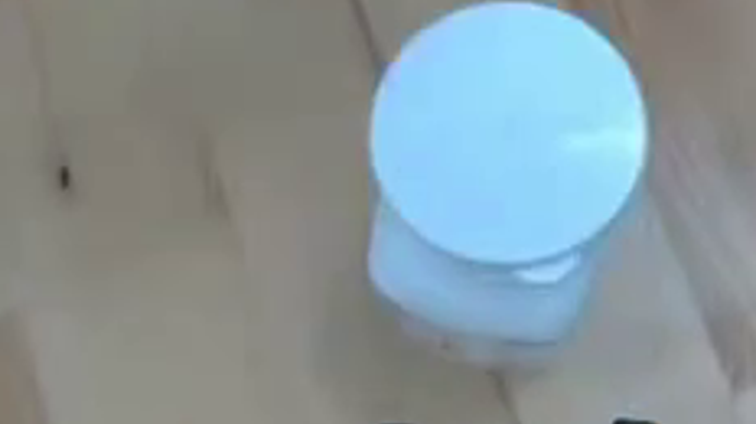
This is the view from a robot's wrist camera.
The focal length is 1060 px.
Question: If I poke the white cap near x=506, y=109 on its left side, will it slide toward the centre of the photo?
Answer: no

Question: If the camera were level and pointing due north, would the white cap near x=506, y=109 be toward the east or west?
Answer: east

